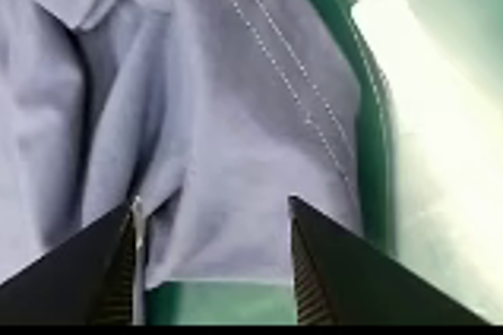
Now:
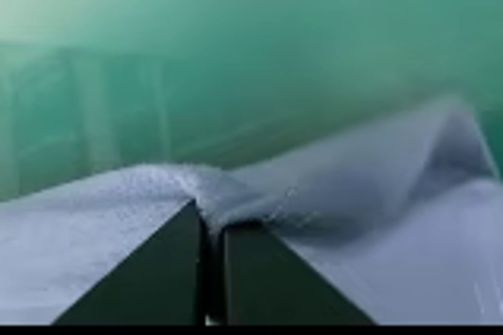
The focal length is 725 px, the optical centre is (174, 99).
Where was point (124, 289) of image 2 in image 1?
on the gripper
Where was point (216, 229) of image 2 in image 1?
on the gripper
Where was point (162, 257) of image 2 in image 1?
on the gripper
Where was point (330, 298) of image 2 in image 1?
on the gripper
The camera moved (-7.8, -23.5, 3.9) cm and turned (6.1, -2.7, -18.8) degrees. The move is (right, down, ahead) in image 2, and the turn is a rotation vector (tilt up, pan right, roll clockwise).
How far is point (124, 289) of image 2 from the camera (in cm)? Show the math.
In image 1: it moves with the camera, so can't triangulate
Depth ≈ 11.8 cm
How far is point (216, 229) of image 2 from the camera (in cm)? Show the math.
In image 1: it moves with the camera, so can't triangulate
Depth ≈ 15.0 cm
